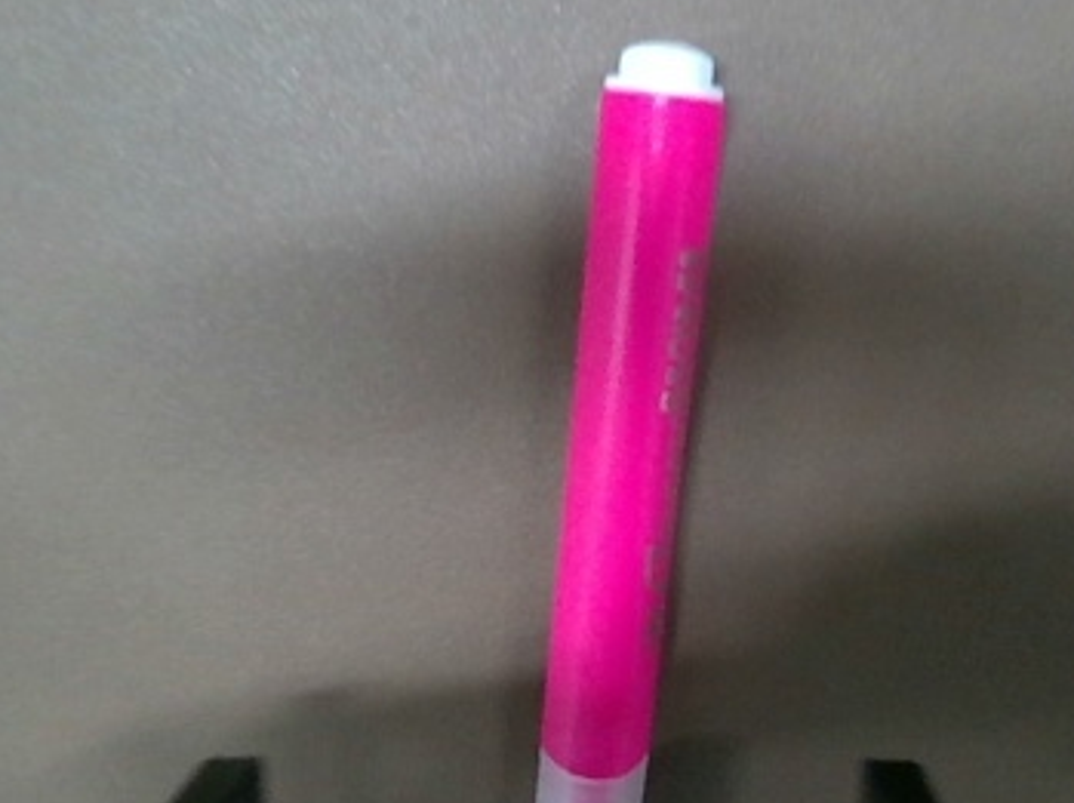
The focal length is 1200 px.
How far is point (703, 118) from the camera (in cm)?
14.6
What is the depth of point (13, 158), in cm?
15.8
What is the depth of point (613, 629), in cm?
15.7
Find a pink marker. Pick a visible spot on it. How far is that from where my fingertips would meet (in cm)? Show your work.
Where the fingertips would meet: at (562, 802), depth ≈ 16.4 cm
Pink marker: at (660, 152), depth ≈ 14.5 cm
Forward = object depth - fingertip depth = 14.5 - 16.4 = -1.9 cm
Right of the fingertips ≈ 1.3 cm
Down from the fingertips ≈ -8.6 cm
Straight-line distance = √(forward² + right² + down²) = √((-1.9)² + 1.3² + (-8.6)²) = 8.9 cm
